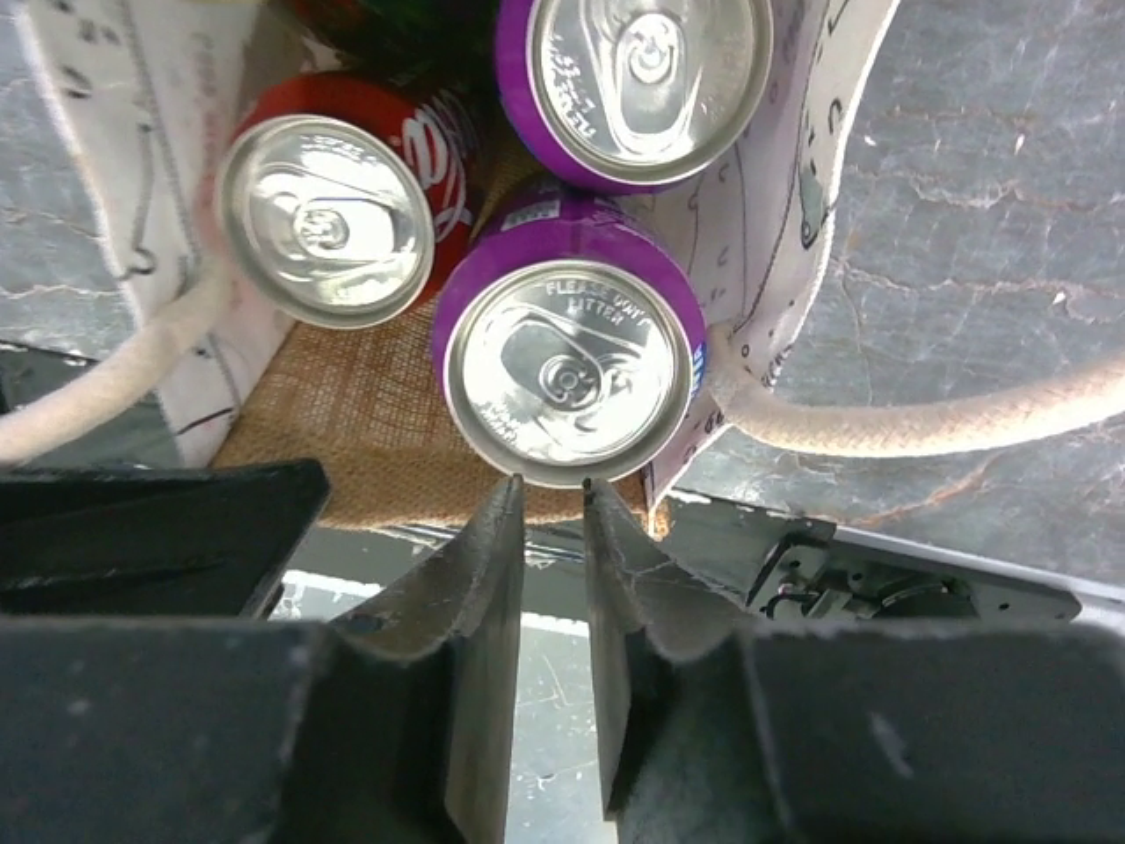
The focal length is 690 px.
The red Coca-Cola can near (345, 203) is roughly 63 mm across.
